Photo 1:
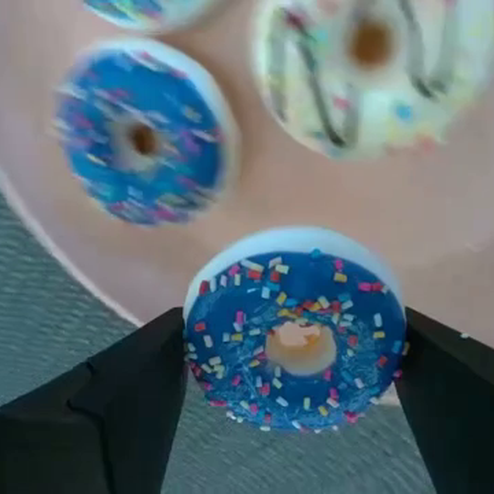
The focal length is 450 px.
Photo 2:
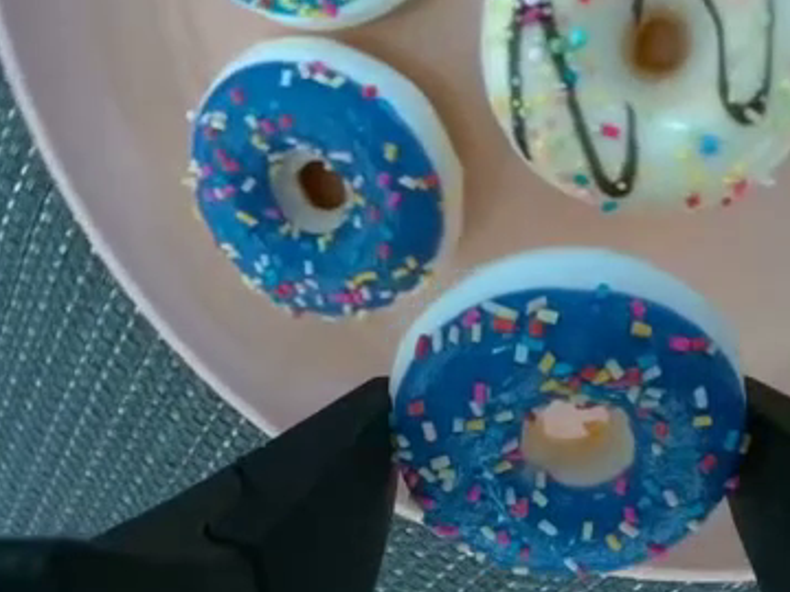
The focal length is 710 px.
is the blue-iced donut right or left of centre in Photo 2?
Right.
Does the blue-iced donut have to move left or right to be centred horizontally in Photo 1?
Right.
